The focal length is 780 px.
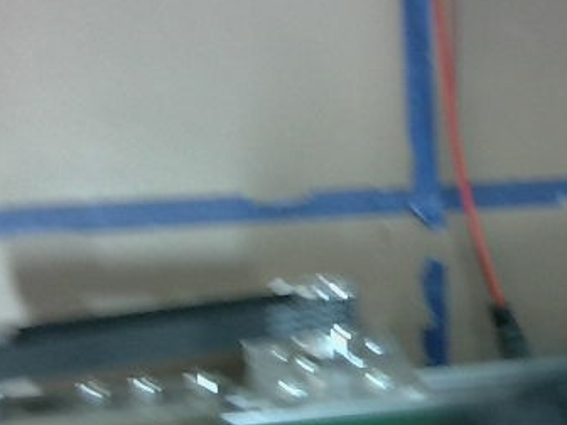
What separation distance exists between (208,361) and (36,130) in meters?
0.10

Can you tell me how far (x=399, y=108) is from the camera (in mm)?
271

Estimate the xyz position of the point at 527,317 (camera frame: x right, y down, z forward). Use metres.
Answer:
(0.090, 0.039, 0.281)

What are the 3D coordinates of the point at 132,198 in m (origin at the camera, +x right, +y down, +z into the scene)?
(-0.050, -0.004, 0.272)

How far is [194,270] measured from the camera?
276 mm

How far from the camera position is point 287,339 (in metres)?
0.23

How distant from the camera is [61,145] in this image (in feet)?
0.88

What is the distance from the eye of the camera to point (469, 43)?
0.881ft

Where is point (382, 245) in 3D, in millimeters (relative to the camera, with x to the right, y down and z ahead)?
(35, 12, 276)

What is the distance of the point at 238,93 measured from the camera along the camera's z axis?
0.27 meters

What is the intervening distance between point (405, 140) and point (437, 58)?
1.18 inches

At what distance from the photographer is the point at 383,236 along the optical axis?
0.906ft

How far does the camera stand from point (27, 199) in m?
0.27

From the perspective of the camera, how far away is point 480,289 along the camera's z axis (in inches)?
10.99

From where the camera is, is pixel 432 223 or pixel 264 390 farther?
pixel 432 223

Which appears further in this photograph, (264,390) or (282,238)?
(282,238)

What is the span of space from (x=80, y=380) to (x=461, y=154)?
0.479 feet

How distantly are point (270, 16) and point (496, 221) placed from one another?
0.346 ft

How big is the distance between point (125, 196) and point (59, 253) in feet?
0.10

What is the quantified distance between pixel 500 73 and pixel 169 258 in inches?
5.17
